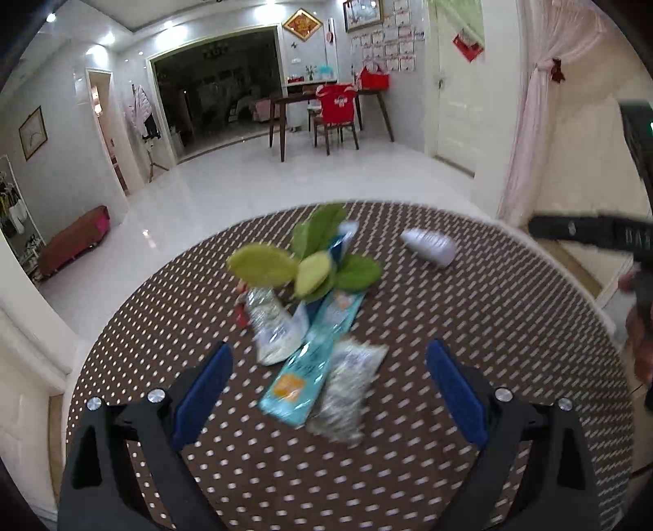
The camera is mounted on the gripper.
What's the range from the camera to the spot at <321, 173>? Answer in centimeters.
214.6 cm or so.
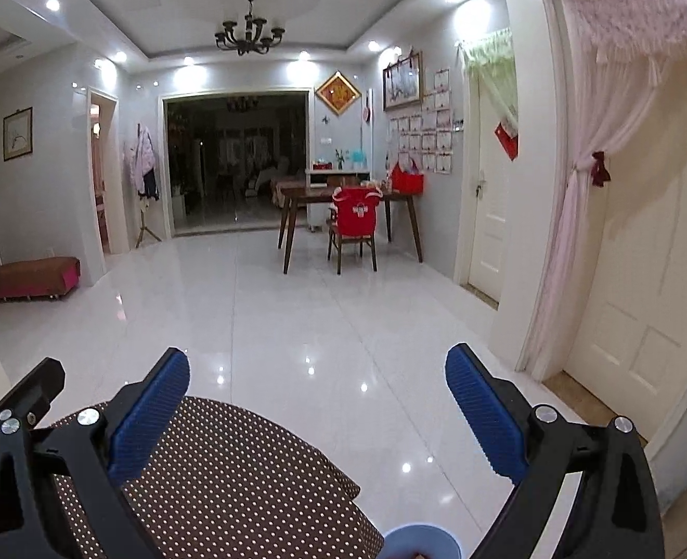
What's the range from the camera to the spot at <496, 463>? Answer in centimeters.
7.9 cm or so.
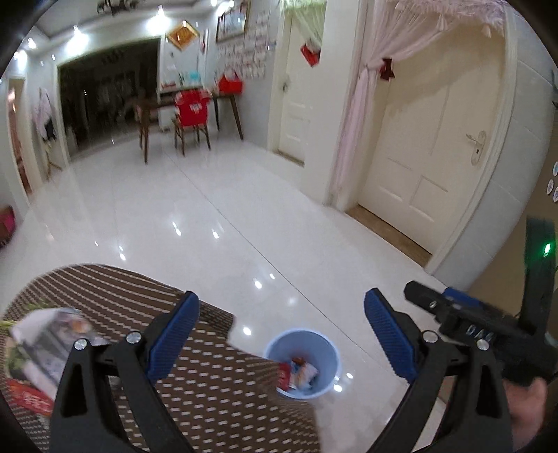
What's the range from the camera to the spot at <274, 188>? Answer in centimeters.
185.7 cm or so.
